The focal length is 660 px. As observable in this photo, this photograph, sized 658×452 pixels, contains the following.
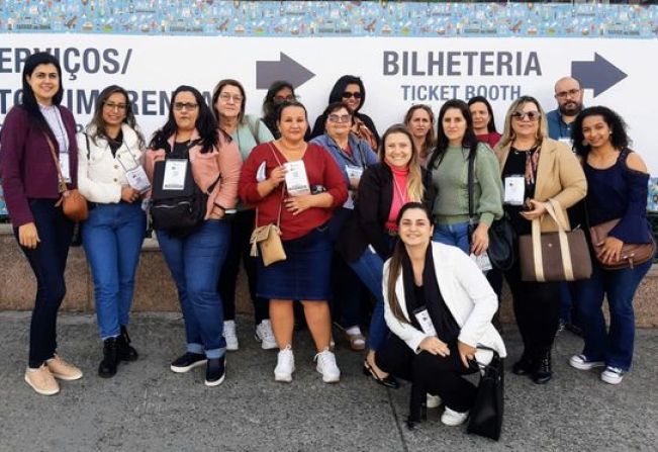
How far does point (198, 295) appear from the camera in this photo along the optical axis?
3.94 metres

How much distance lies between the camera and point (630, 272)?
13.3 ft

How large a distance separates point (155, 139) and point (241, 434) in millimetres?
1828

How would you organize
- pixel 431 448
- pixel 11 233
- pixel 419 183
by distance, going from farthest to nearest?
pixel 11 233 > pixel 419 183 > pixel 431 448

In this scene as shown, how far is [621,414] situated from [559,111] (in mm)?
2394

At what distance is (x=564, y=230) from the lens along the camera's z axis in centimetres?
394

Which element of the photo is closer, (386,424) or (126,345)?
(386,424)

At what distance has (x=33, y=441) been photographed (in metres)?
3.33

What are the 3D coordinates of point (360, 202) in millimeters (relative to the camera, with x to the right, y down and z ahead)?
(189, -140, 3965)

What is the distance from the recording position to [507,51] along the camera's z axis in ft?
17.8

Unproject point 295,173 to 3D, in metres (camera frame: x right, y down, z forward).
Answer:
(-0.20, -0.31, 3.84)

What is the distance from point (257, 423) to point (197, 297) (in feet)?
2.78

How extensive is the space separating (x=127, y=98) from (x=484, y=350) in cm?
259

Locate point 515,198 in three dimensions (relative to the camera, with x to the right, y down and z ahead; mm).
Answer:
(1145, -167, 4023)

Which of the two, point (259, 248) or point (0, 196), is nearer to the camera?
point (259, 248)

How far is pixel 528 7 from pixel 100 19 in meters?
3.48

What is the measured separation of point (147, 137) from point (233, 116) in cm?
136

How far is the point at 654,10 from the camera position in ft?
17.9

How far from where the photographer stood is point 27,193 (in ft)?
12.2

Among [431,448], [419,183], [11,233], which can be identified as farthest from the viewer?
[11,233]

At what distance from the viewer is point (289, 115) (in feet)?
12.8

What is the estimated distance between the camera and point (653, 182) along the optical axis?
5535 mm

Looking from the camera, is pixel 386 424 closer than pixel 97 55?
Yes
